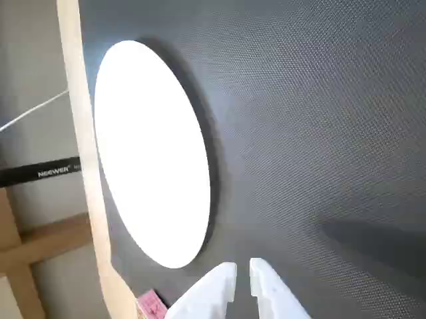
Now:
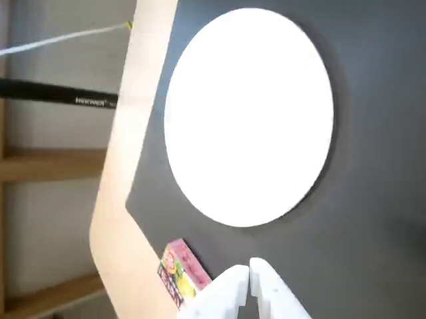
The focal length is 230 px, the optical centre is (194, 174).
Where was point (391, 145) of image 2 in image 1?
[240, 135]
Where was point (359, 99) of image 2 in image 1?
[195, 96]
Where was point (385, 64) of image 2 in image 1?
[201, 48]
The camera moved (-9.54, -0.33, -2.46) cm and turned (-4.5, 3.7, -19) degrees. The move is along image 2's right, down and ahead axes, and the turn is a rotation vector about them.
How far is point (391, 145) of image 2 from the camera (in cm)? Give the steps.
In image 1: (240, 135)
Lens distortion: small
Corrected for the turn = (240, 135) rotated by (4.5, -3.7, 19) degrees = (239, 132)
Disparity in x = 239 - 391 = -152 px
Pixels from centre = 239 - 194 = 45 px
Depth = (focal length * move right - pixels from centre * move ahead) / disparity = (230 * (-9.54) - 45 * (-2.46)) / (-152) = (-2194.2 - (-110.7)) / (-152) = -2083.5 / (-152) = 13.7 cm
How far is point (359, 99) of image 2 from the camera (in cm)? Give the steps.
In image 1: (195, 96)
Lens distortion: small
Corrected for the turn = (195, 96) rotated by (4.5, -3.7, 19) degrees = (209, 78)
Disparity in x = 209 - 359 = -150 px
Pixels from centre = 209 - 194 = 15 px
Depth = (focal length * move right - pixels from centre * move ahead) / disparity = (230 * (-9.54) - 15 * (-2.46)) / (-150) = (-2194.2 - (-36.9)) / (-150) = -2157.3 / (-150) = 14.4 cm
